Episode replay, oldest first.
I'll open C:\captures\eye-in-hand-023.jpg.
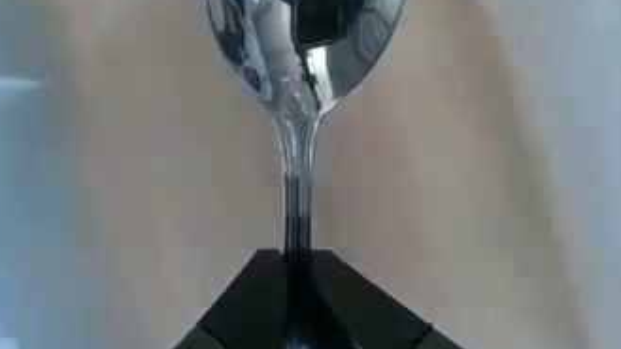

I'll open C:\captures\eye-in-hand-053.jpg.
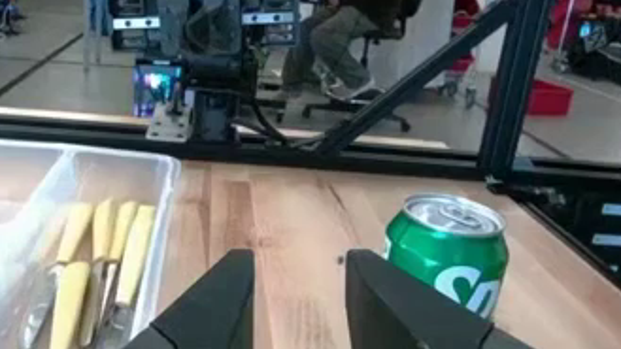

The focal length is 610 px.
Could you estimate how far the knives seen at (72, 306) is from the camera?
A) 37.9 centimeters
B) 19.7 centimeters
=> A
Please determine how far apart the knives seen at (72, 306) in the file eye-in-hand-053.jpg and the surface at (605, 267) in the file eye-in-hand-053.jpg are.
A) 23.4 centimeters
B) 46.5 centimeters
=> B
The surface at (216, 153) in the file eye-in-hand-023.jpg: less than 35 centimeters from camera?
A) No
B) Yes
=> B
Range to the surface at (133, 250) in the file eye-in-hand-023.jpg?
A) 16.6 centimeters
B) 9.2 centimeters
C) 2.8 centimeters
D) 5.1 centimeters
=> A
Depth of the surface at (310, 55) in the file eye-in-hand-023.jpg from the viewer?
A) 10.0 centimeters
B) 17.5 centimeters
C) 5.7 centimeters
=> A
